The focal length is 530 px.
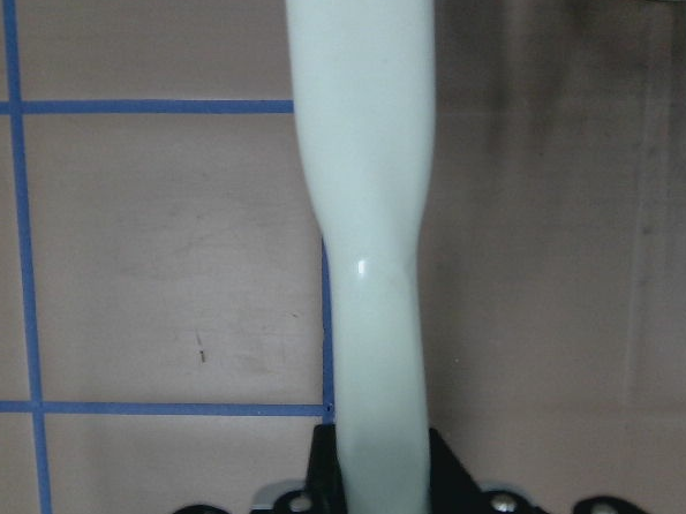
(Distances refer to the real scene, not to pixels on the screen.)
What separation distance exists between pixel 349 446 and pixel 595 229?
0.347 metres

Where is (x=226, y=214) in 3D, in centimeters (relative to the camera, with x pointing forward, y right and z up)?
(41.9, -9.1, 3.3)

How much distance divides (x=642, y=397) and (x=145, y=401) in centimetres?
40.2

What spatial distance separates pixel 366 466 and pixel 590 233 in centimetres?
34.5

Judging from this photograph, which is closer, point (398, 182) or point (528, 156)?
point (398, 182)

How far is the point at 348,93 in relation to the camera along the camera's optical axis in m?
0.134

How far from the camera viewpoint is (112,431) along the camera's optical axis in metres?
0.440

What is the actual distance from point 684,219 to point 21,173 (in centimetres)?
51.6

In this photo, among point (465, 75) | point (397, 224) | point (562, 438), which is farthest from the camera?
point (562, 438)

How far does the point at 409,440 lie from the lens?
0.132m

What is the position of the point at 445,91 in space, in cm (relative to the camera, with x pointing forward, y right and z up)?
(40.5, 7.7, 12.5)

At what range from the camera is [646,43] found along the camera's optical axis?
0.398 meters

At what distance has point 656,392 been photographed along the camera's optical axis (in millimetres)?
425

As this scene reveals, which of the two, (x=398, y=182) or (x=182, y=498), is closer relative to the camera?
(x=398, y=182)

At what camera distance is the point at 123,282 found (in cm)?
42.7

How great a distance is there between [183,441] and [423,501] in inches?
14.03

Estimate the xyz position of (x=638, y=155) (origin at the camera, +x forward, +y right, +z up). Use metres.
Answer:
(0.407, 0.224, 0.078)

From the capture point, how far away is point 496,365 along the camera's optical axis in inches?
16.78

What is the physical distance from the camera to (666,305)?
418 millimetres

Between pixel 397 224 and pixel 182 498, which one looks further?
pixel 182 498

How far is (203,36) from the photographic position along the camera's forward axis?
0.405 meters

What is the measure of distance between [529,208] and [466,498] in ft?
1.090

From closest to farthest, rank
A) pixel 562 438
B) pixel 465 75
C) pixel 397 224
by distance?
pixel 397 224 < pixel 465 75 < pixel 562 438
